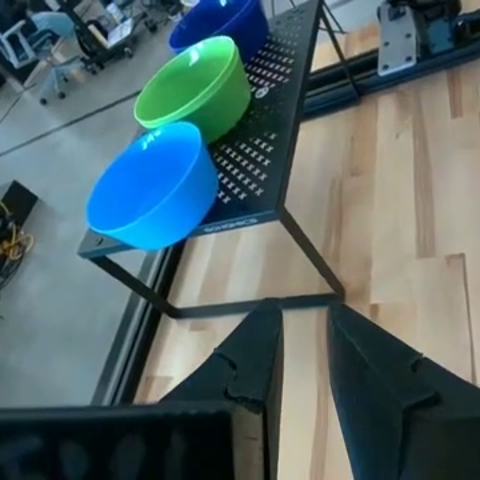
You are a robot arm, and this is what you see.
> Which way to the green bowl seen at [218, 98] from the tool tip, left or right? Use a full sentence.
The lateral correction needed for the green bowl seen at [218, 98] is to the left.
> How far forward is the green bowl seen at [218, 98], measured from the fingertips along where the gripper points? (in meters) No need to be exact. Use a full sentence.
Looking down the gripper's axis, the fingertips are behind the green bowl seen at [218, 98] by 0.31 m.
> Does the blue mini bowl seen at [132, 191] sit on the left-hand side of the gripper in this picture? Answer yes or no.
yes
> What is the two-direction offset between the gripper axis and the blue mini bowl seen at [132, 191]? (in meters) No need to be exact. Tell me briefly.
You'd move 0.14 m left and 0.04 m down.
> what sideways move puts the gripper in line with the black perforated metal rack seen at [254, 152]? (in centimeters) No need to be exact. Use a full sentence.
The lateral move that lines the hand up with the black perforated metal rack seen at [254, 152] is 2 cm left.
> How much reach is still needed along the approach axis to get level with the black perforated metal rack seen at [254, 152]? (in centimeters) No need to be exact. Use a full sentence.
In the gripper's forward direction, the gap from the tips to the black perforated metal rack seen at [254, 152] measures 28 cm.
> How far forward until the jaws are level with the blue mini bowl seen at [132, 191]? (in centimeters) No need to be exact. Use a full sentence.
Counting only the direction the gripper points, the blue mini bowl seen at [132, 191] is ahead of the jaw tips by 30 cm.
